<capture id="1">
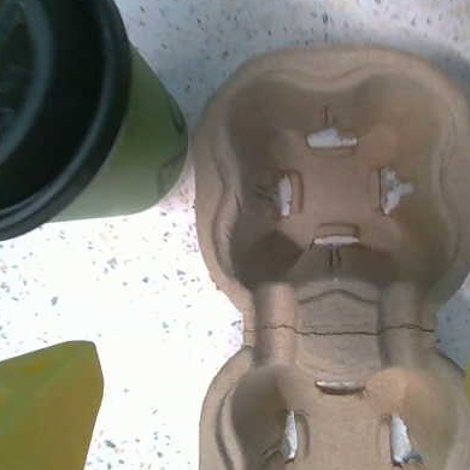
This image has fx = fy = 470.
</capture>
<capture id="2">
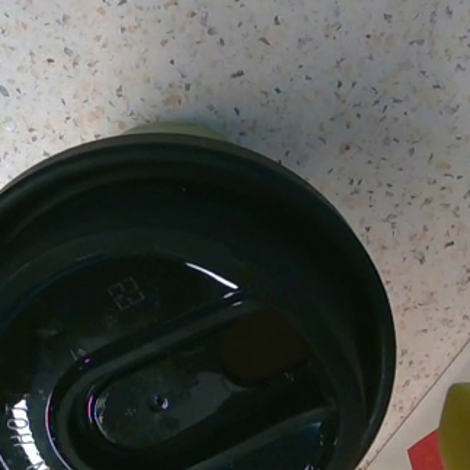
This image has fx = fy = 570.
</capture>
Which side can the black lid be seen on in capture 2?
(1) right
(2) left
(2) left

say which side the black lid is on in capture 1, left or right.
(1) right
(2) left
(2) left

